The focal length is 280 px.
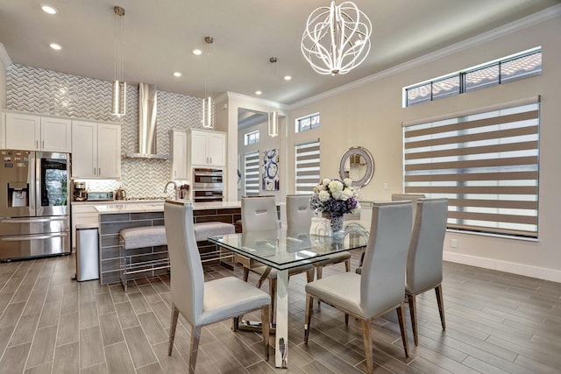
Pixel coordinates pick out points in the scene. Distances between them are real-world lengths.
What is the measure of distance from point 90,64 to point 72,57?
290 mm

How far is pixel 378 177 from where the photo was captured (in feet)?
17.1

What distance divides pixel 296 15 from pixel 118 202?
4348mm

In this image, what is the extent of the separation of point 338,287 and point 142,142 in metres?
5.24

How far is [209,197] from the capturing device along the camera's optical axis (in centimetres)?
602

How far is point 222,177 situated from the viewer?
6.23 meters

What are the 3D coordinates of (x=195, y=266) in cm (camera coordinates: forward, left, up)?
(162, 50, -47)

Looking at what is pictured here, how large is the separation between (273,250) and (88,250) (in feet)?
8.74

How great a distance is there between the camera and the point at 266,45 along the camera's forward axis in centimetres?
414

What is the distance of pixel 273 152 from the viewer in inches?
307

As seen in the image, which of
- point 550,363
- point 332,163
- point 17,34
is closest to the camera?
point 550,363

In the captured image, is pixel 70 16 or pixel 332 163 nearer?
pixel 70 16

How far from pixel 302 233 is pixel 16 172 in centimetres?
457

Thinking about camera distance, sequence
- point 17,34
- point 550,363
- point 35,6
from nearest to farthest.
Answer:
1. point 550,363
2. point 35,6
3. point 17,34

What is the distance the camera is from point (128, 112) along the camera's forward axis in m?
5.75

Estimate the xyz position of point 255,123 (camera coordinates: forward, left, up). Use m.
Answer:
(8.78, 0.79, 2.00)

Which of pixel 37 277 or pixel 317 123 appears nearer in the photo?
pixel 37 277

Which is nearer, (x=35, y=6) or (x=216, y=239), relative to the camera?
(x=216, y=239)

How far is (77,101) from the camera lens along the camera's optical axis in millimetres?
5289

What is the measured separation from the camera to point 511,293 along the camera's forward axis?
9.75 ft

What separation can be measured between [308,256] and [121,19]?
146 inches

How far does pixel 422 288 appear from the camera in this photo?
6.85 ft

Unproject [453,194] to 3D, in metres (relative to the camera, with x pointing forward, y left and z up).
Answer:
(4.25, -2.65, -0.12)
